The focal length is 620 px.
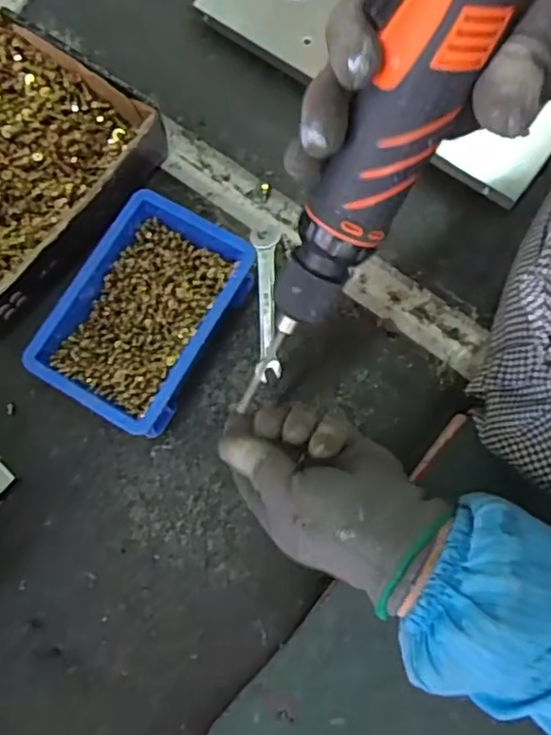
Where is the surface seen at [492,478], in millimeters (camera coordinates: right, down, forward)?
(146, 74, 429)

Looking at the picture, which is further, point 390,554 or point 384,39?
point 390,554

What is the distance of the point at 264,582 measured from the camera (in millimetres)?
423

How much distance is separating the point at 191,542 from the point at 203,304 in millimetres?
163

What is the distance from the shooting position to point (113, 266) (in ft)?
1.412

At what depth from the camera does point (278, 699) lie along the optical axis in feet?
1.350

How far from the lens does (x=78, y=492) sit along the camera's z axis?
440mm

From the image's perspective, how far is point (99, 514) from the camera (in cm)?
43.7

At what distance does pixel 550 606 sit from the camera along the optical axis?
11.84 inches

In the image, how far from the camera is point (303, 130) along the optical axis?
0.249 metres

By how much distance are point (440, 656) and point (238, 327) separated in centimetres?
25.0

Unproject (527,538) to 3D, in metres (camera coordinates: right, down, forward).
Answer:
(0.126, 0.085, 0.321)

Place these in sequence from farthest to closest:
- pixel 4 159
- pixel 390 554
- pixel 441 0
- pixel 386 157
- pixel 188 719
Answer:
pixel 4 159
pixel 188 719
pixel 390 554
pixel 386 157
pixel 441 0

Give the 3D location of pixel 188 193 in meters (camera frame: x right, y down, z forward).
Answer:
(-0.070, -0.138, 0.483)

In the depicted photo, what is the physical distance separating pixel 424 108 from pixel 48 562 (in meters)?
0.373

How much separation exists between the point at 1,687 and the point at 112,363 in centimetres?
22.6

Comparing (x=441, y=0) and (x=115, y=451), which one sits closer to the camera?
(x=441, y=0)

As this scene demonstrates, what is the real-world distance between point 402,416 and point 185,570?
183mm

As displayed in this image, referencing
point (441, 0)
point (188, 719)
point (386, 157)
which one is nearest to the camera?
point (441, 0)

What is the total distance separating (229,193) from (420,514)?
0.922 feet

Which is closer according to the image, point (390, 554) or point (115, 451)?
point (390, 554)

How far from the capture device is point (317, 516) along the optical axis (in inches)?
13.49

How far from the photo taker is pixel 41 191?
0.462m
